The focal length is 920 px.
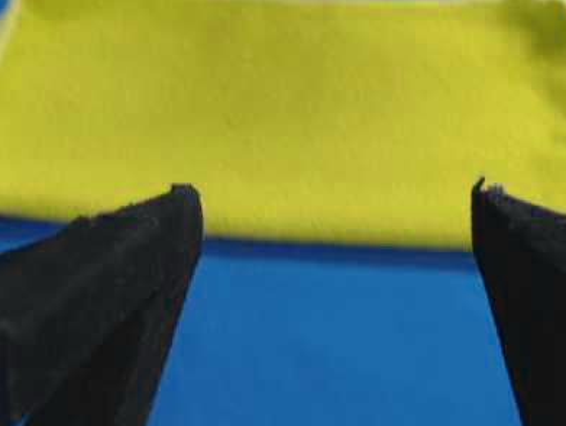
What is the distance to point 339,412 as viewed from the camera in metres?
0.334

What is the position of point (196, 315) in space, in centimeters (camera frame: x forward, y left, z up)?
(36.4, 3.4, -4.0)

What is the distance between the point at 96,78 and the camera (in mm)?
433

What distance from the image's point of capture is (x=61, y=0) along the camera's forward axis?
0.462 metres

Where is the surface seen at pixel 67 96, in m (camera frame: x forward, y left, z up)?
(0.427, 0.099, 0.054)

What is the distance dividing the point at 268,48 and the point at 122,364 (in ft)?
1.057

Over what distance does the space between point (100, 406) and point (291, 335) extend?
0.232 meters

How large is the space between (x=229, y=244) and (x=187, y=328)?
0.136ft

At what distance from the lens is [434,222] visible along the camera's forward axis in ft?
1.217

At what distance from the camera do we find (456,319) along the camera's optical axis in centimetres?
35.5

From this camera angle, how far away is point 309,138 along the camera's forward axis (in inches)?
15.75

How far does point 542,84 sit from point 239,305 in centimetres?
17.3

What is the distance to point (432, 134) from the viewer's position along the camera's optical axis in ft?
1.303

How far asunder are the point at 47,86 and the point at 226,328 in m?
0.153

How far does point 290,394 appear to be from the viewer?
13.39 inches

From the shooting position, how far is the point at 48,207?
0.392 meters

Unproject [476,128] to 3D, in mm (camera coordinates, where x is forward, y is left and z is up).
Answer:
(401, -85, 37)

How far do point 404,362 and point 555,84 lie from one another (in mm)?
156
